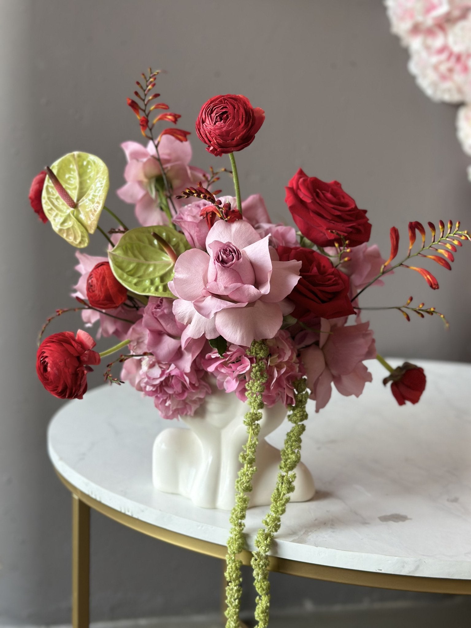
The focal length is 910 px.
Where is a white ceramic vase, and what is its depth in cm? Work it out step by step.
Pixel: (218, 456)
Edge pixels: (153, 451), (306, 467)
Apparent size = sqrt((306 - 153)^2 + (467 - 451)^2) = 154 px
Actual size: about 17.0 cm
Distance from the camera = focal length * actual size / apparent size = 910 * 17.0 / 154 = 100.5 cm
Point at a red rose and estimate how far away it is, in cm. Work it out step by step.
Pixel: (326, 212)
Edge pixels: (288, 185), (367, 241)
Apparent size = sqrt((367 - 288)^2 + (241 - 185)^2) = 97 px
Actual size: about 9.7 cm
Distance from the camera = focal length * actual size / apparent size = 910 * 9.7 / 97 = 91.0 cm
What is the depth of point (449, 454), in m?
1.19
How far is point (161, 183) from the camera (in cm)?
103.8
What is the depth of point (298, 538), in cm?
92.7
